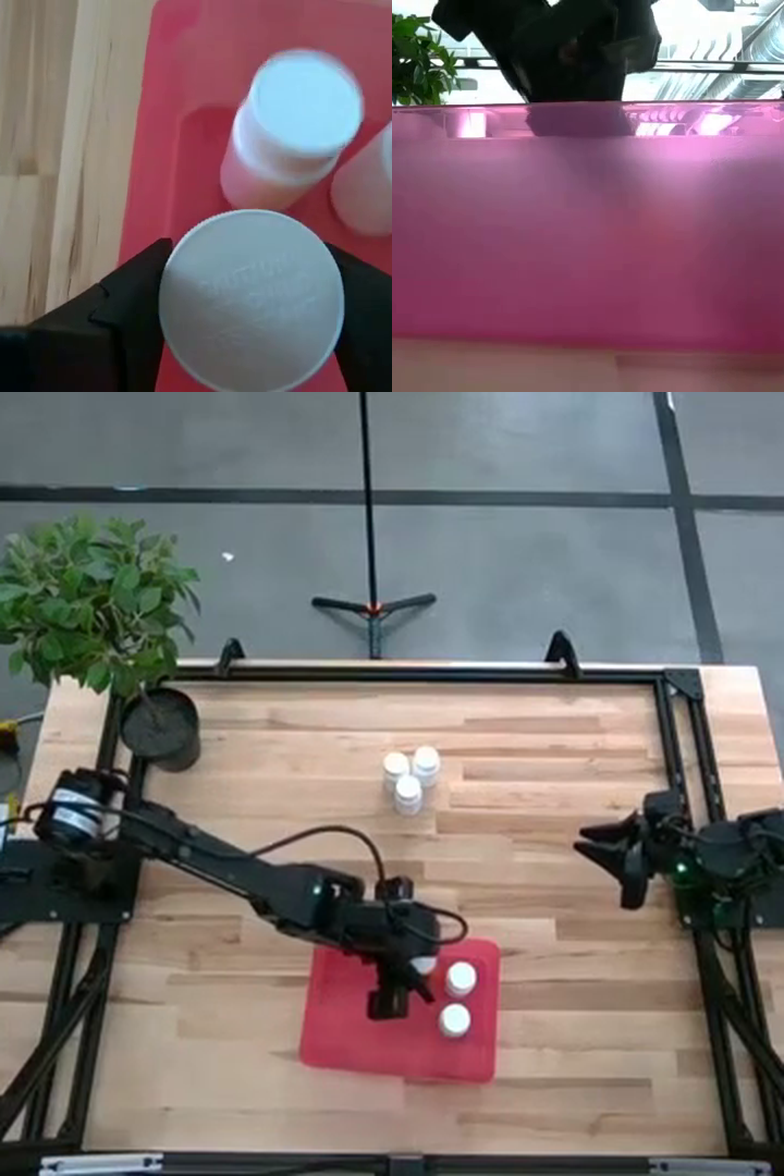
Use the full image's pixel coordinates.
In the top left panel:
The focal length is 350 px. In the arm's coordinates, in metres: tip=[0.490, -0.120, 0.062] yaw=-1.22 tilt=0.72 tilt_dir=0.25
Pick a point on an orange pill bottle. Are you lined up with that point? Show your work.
Orange pill bottle: at (253, 297)
Where the gripper would land if it went straight down: (249, 260)
Gap right in the image: about -0.004 m
Gap up in the image: about -0.014 m
Image right, in the arm's axes = (cos(yaw), sin(yaw)) = (cos(-1.22), sin(-1.22)) = (0.344, -0.939)
Image up, in the arm's axes = (-sin(yaw), cos(yaw)) = (0.939, 0.344)
Move = gap right * image right + gap up * image up = -0.004 * (0.344, -0.939) + (-0.014) * (0.939, 0.344) = (-0.015, -0.001) m
Goal = tip + move = (0.490, -0.120) + (-0.015, -0.001) = (0.475, -0.121) m
Distance to move = sqrt((-0.015)^2 + (-0.001)^2) = 0.015 m
Lined up (within 0.02 m)? 0.015 < 0.02, so yes
